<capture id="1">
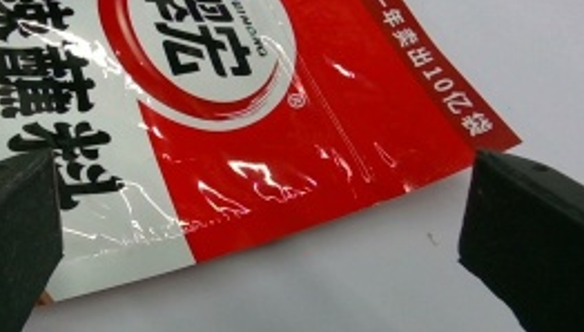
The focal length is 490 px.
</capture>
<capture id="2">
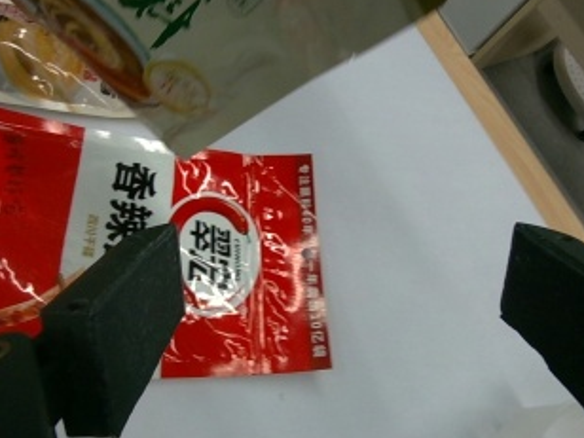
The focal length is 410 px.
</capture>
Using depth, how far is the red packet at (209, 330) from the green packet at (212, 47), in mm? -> Roughly 163 mm
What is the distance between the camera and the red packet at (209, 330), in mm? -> Roughly 252 mm
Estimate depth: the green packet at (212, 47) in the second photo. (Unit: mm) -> Roughly 161 mm
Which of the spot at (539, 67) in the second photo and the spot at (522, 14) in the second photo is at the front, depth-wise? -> The spot at (522, 14) in the second photo
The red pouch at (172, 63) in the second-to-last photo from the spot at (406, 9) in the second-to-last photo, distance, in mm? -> Roughly 86 mm
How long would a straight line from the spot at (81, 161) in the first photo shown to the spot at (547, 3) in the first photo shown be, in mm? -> Roughly 213 mm
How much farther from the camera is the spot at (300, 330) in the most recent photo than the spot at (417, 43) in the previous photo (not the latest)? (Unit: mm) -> 93 mm
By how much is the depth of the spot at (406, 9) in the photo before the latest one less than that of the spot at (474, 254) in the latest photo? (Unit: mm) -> 184 mm
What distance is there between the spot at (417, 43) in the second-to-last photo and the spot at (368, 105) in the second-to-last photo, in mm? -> Roughly 32 mm
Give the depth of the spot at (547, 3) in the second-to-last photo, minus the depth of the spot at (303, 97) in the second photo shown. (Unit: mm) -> -128 mm
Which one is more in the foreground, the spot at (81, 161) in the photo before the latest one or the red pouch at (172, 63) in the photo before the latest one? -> The spot at (81, 161) in the photo before the latest one
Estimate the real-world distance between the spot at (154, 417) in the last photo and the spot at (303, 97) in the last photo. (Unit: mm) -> Roughly 266 mm
